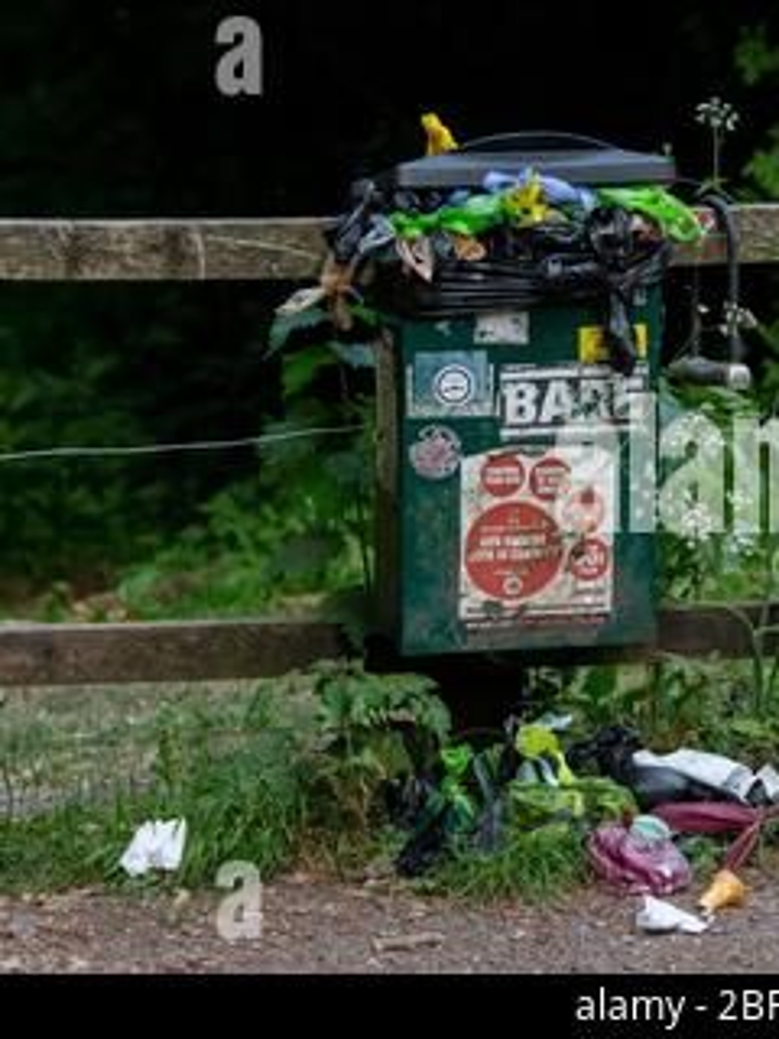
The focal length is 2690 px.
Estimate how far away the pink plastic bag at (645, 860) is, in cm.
543.4
